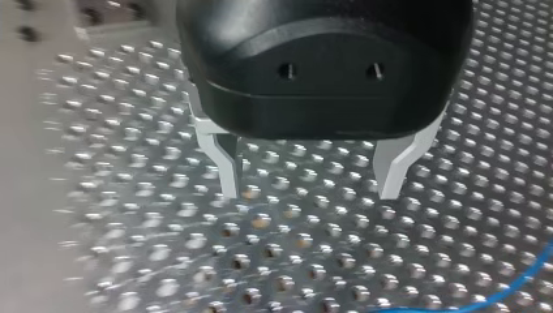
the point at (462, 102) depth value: 12.5 inches
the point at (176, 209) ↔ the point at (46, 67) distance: 5.3 inches
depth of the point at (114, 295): 8.1 inches
